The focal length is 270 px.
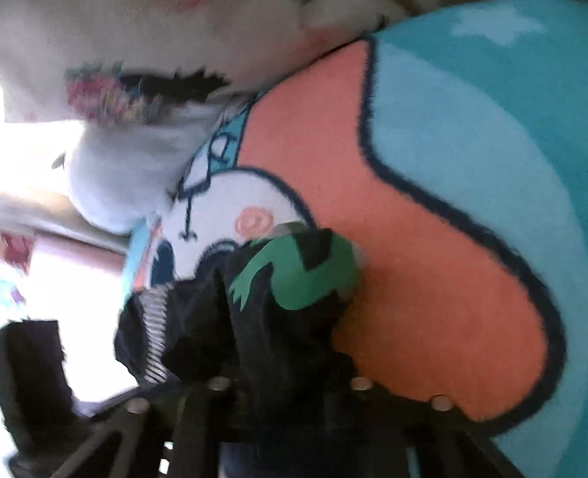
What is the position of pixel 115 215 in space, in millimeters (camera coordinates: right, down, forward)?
(-284, -43, 361)

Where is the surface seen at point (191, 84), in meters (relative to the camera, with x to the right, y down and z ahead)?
(-0.080, -0.125, 0.178)

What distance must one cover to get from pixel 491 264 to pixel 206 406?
4.04 inches

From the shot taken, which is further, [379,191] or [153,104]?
[153,104]

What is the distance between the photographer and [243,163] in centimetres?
21.0

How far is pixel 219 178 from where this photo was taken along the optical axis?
0.24m

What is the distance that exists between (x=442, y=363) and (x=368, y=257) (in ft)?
0.18

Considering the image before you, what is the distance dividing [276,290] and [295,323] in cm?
1.3

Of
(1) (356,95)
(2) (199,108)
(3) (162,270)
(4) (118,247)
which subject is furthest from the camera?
(4) (118,247)

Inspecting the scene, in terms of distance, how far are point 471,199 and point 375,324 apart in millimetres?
63

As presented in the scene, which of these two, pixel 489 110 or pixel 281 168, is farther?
pixel 281 168

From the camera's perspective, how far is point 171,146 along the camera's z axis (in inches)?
10.84

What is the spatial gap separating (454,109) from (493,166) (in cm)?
3.4

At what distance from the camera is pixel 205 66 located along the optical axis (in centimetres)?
15.9

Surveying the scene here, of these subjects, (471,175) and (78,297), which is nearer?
(471,175)

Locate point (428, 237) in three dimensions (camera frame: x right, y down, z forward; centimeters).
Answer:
(5.2, -0.1, 9.6)

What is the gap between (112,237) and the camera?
1.659 ft

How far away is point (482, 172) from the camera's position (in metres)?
0.08

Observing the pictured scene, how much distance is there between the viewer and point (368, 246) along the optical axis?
0.11m

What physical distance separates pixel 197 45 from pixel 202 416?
19.5cm

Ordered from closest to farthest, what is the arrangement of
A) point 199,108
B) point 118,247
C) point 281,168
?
point 281,168 < point 199,108 < point 118,247

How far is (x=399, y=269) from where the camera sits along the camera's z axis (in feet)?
0.33

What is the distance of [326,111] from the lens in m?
0.15
